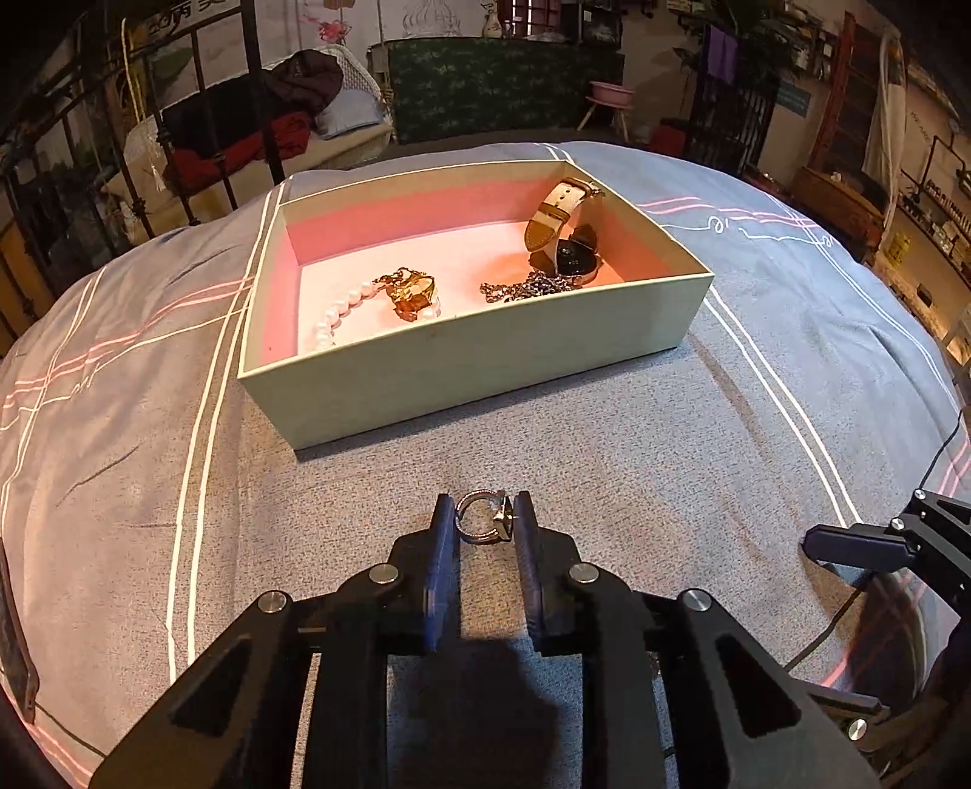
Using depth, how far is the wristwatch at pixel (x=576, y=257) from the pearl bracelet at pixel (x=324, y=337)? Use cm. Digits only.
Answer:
15
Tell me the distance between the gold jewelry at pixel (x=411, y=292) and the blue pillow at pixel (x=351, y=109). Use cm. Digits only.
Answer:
144
